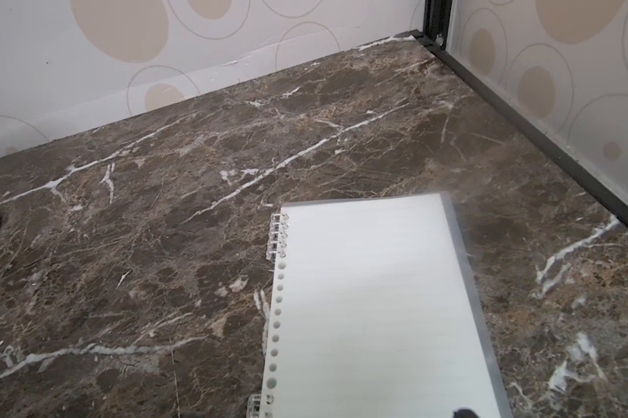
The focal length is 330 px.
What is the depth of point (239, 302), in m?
0.27
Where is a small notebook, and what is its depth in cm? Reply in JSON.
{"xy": [378, 357], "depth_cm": 22.2}
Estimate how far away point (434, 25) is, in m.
0.51
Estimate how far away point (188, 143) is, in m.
0.40
